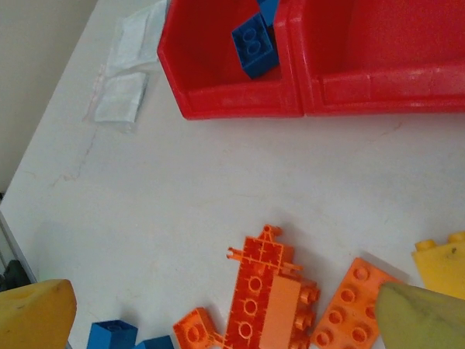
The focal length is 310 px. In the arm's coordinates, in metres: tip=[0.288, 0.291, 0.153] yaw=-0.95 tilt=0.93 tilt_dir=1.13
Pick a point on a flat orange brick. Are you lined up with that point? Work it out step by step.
Flat orange brick: at (347, 315)
Where the gripper would land if lowered vertically: (334, 290)
Gap right in the picture ≈ 0.006 m
Gap up in the picture ≈ -0.014 m
Picture right, in the arm's axes = (cos(yaw), sin(yaw)) = (cos(-0.95), sin(-0.95)) = (0.582, -0.813)
Picture up, in the arm's axes = (-sin(yaw), cos(yaw)) = (0.813, 0.582)
Move = gap right × picture right + gap up × picture up = 0.006 × (0.582, -0.813) + (-0.014) × (0.813, 0.582) = (-0.008, -0.013) m
New position = tip + move = (0.288, 0.291) + (-0.008, -0.013) = (0.280, 0.278) m
Distance to move = √((-0.008)² + (-0.013)²) = 0.015 m
Lined up (within 0.02 m)? 0.015 < 0.02, so yes
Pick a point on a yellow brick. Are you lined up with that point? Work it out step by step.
Yellow brick: at (448, 260)
Where the gripper would land if lowered vertically: (334, 290)
Gap right in the picture ≈ 0.063 m
Gap up in the picture ≈ 0.015 m
Picture right, in the arm's axes = (cos(yaw), sin(yaw)) = (cos(-0.95), sin(-0.95)) = (0.582, -0.813)
Picture up, in the arm's axes = (-sin(yaw), cos(yaw)) = (0.813, 0.582)
Move = gap right × picture right + gap up × picture up = 0.063 × (0.582, -0.813) + 0.015 × (0.813, 0.582) = (0.049, -0.042) m
New position = tip + move = (0.288, 0.291) + (0.049, -0.042) = (0.337, 0.249) m
Distance to move = √(0.049² + (-0.042)²) = 0.065 m
Lined up (within 0.02 m)? 0.065 ≥ 0.02, so no
